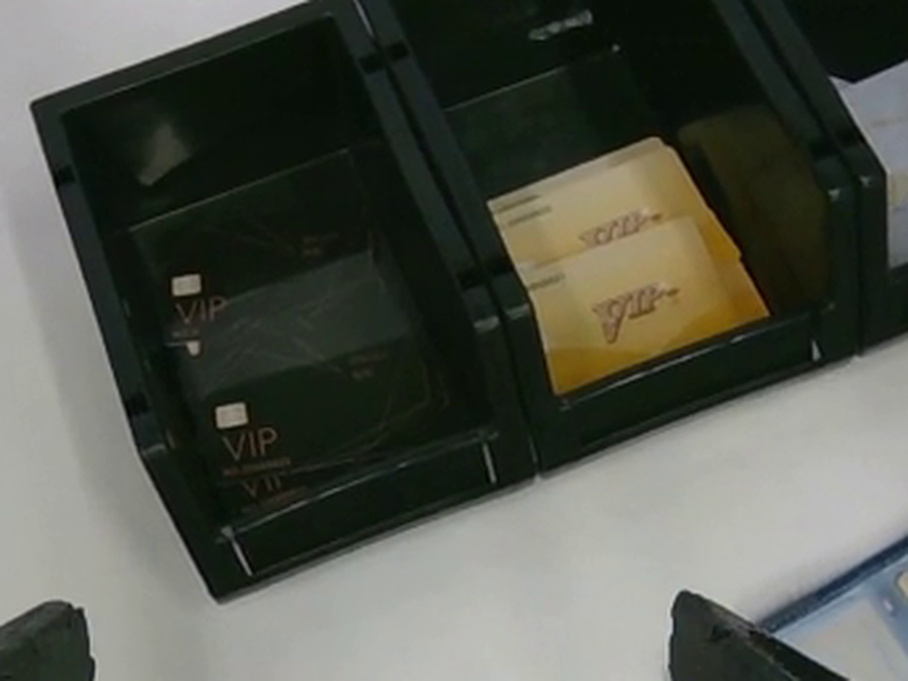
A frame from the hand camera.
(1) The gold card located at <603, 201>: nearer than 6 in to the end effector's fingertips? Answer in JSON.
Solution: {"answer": false}
